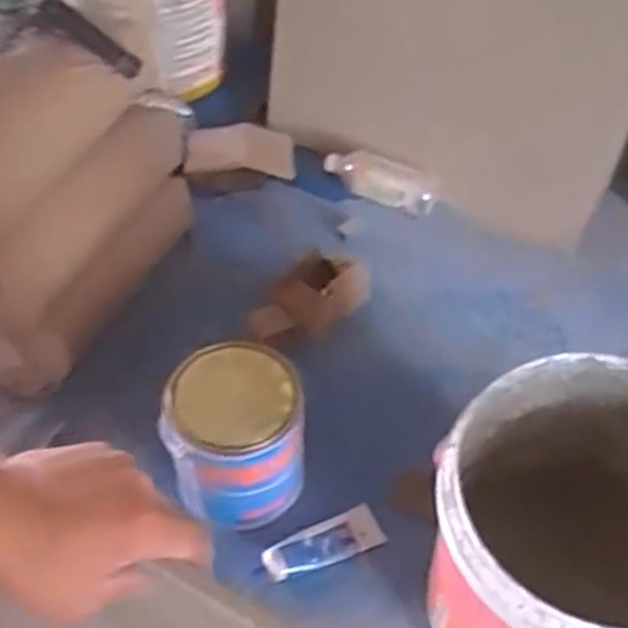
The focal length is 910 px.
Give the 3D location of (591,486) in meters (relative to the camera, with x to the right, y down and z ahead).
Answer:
(0.321, 0.200, 1.026)

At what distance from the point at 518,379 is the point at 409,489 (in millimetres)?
307

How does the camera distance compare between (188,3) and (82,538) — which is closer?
(82,538)

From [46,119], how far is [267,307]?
1.304ft

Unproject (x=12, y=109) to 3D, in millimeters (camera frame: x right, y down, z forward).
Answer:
(-365, -248, 1149)

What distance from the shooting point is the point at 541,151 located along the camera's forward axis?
1475 millimetres

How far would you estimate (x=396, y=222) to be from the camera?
1.495 m

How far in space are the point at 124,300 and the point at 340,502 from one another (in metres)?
0.471

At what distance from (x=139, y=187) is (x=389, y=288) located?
0.414 m

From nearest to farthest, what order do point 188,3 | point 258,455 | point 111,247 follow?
point 258,455, point 111,247, point 188,3

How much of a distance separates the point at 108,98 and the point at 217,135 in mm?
357

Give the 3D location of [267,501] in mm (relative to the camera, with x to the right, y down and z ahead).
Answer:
(-57, 233, 1132)

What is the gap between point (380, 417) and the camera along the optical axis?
4.130 ft

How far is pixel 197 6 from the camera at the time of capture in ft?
4.941

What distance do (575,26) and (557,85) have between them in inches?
3.75

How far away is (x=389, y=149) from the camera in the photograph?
1.552 m

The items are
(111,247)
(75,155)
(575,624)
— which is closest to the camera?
(575,624)

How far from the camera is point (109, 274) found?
137.2 centimetres

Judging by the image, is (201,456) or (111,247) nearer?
(201,456)

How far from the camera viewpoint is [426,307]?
4.696 feet

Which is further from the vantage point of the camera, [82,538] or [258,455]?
[258,455]

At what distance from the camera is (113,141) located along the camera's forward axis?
4.228 feet

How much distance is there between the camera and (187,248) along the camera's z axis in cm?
143.8
